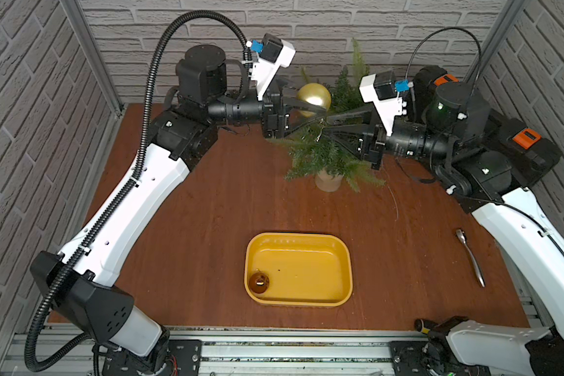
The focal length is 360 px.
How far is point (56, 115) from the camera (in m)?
0.923
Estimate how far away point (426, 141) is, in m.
0.528
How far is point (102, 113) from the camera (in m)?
1.197
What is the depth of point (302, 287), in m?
0.840
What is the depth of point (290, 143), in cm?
88.9
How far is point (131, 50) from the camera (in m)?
1.095
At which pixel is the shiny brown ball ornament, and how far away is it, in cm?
(259, 282), 82.2 cm
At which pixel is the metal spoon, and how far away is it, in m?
(481, 281), 0.853 m
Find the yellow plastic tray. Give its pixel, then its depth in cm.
(302, 270), 87.8 cm
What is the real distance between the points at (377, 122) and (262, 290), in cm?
50.0
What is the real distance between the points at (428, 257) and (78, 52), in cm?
111.3
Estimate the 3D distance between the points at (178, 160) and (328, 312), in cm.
56.1
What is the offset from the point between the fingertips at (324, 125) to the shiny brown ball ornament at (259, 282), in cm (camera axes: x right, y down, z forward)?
-11.7, 35.1, 22.2
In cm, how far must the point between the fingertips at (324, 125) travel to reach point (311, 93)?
6.3
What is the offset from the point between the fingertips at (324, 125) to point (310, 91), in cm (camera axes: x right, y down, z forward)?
-2.7, -5.5, -2.4
